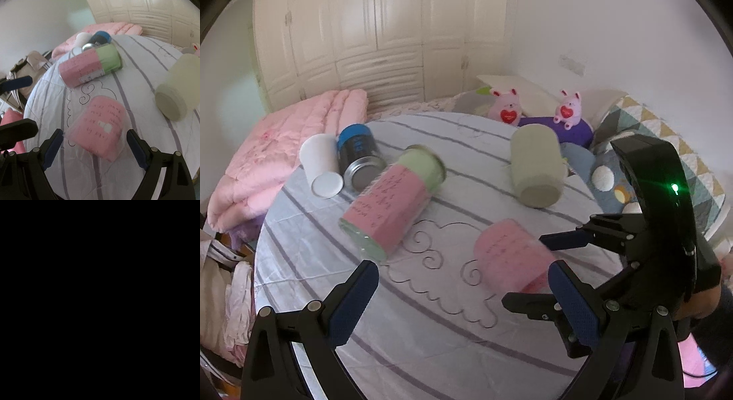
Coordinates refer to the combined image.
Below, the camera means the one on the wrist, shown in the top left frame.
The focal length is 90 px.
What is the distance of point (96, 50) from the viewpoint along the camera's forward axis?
0.176 meters

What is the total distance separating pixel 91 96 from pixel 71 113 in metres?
0.053

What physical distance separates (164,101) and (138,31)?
51.74 inches

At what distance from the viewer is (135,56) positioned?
0.226 meters

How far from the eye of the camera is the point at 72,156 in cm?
13.0

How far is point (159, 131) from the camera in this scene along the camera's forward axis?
0.116 meters

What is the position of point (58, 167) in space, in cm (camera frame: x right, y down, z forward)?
(-7.0, 11.6, 12.1)

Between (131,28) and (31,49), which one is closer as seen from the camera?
(131,28)

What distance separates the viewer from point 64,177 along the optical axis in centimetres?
10.9

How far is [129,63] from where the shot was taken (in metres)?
0.216

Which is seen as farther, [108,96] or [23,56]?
[23,56]

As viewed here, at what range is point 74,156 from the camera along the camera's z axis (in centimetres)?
12.9

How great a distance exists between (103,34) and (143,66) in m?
0.169

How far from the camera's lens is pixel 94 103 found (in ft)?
0.364

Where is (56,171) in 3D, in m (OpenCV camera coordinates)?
(-0.074, 0.124, 0.117)

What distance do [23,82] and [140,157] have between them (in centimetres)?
18.6

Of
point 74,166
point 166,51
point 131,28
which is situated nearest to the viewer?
point 74,166
